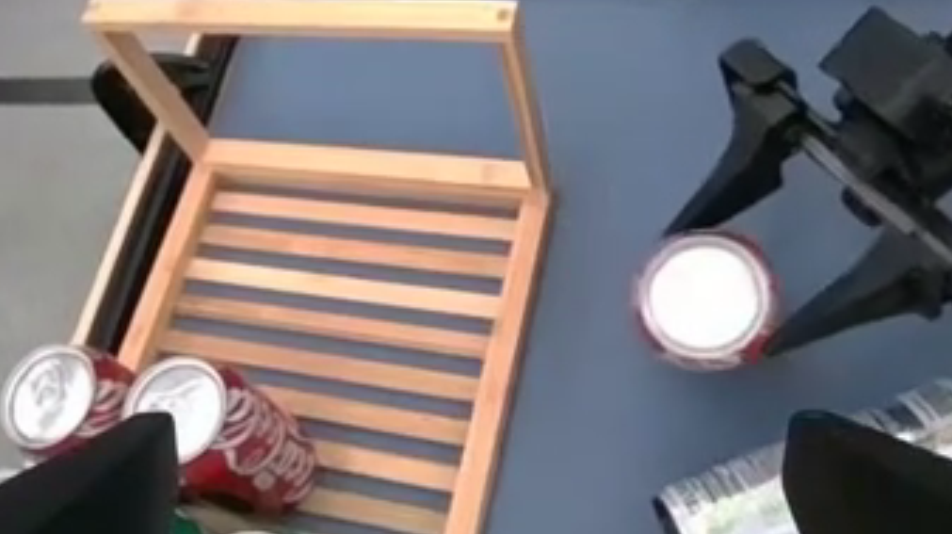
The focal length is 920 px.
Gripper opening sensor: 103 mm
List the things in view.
Red soda cans, a slatted wooden rack, black gripper parts, a blue-grey surface and a patterned item at the lower right.
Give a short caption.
Robot gripper at a red can beside a wooden rack.
left or right to line up w/ the red cola can at pixel [707, 306]? Return JSON.
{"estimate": "right"}
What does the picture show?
A black robotic gripper is around a red can on a blue-grey surface, beside a slatted wooden rack with two red Coca-Cola cans at its lower left.
By how much should the gripper move forward to bring its tips level with the red cola can at pixel [707, 306]? Measure in m. Round it. Return JSON.
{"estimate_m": 0.31}
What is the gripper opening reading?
The gripper opening sensor reads 103 mm.
